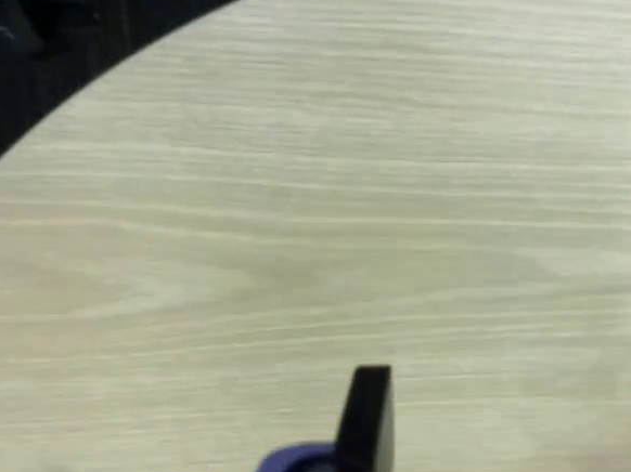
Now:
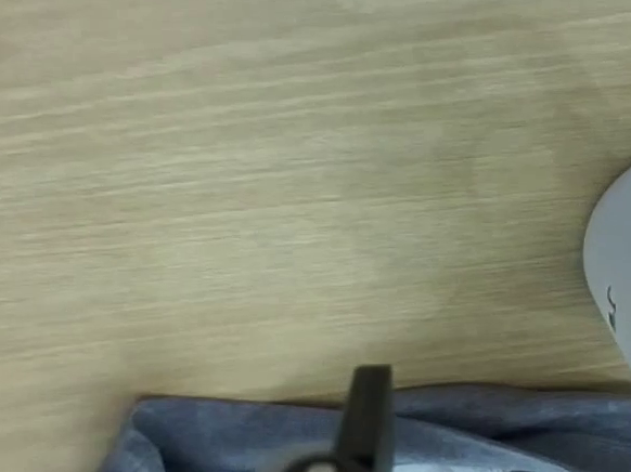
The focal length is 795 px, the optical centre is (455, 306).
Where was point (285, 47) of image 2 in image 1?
[505, 292]
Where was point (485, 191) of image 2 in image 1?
[621, 396]
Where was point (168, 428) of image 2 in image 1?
out of view
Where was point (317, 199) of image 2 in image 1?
[502, 395]
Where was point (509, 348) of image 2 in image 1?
out of view
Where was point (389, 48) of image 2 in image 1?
[574, 297]
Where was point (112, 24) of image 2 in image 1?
[391, 269]
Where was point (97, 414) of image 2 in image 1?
out of view
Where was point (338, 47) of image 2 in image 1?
[541, 294]
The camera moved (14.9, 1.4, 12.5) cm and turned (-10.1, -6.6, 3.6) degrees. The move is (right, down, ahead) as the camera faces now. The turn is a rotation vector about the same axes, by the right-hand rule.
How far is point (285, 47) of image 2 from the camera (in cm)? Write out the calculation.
In image 1: (505, 292)
Lens distortion: small
Without the rotation = (505, 292) rotated by (10.1, 6.6, -3.6) degrees = (595, 142)
Shift in x = 595 − 285 = 310 px
Pixels from centre = 595 − 455 = 140 px
Depth = (focal length × move right − pixels from centre × move ahead) ÷ shift = (795 × 14.9 − 140 × 12.5) ÷ 310 = (11845.5 − 1750) ÷ 310 = 10095.5 ÷ 310 = 32.6 cm
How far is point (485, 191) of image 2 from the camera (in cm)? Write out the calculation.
In image 1: (621, 396)
Lens distortion: small
Without the rotation = (621, 396) rotated by (10.1, 6.6, -3.6) degrees = (720, 242)
Shift in x = 720 − 485 = 235 px
Pixels from centre = 720 − 455 = 265 px
Depth = (focal length × move right − pixels from centre × move ahead) ÷ shift = (795 × 14.9 − 265 × 12.5) ÷ 235 = (11845.5 − 3312.5) ÷ 235 = 8533 ÷ 235 = 36.3 cm
